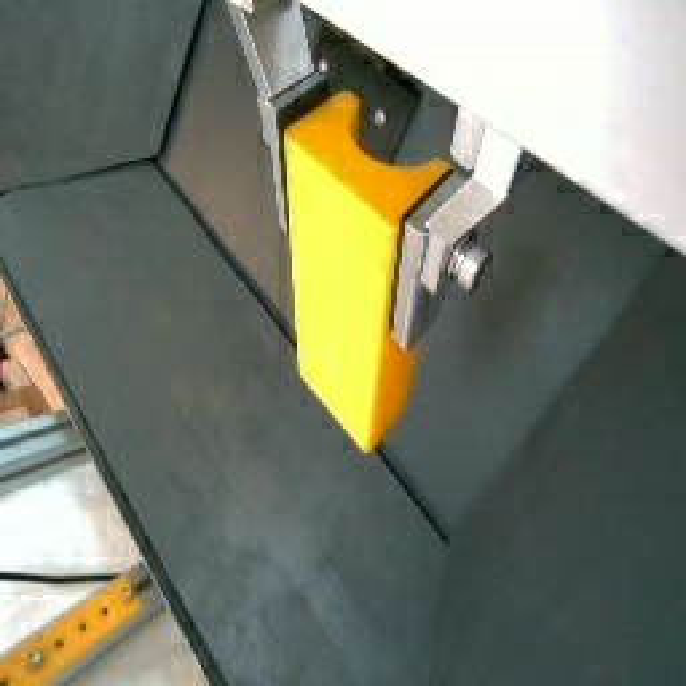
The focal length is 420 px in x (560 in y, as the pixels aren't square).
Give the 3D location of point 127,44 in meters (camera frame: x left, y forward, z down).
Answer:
(0.246, 0.491, -0.266)

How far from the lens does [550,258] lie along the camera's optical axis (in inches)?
12.75

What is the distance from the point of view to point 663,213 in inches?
2.60

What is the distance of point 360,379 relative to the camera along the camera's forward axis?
0.162 metres

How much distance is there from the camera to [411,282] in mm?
117

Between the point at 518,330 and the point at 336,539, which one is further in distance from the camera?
the point at 336,539

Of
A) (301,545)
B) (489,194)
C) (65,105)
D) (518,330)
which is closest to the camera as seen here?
(489,194)

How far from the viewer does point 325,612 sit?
14.27 inches

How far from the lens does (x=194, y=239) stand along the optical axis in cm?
50.6

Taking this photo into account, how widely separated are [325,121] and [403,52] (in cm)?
5.0

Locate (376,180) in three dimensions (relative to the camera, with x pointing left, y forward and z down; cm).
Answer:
(-1.2, 12.0, -3.5)

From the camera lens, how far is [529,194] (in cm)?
32.8

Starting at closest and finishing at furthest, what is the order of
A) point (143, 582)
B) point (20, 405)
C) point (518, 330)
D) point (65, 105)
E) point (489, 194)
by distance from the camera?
1. point (489, 194)
2. point (518, 330)
3. point (143, 582)
4. point (65, 105)
5. point (20, 405)

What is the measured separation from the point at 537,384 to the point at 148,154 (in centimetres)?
50.2

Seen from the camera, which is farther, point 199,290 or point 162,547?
point 199,290

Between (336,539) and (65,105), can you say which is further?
(65,105)

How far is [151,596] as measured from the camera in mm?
419

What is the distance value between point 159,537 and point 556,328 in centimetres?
37.2

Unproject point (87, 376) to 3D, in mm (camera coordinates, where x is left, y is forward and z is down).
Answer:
(267, 447, 27)

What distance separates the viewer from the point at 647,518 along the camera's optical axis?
239mm

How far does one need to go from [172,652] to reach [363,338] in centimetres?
38.5

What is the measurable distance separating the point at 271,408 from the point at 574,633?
28.6 cm

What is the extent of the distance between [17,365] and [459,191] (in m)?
2.632
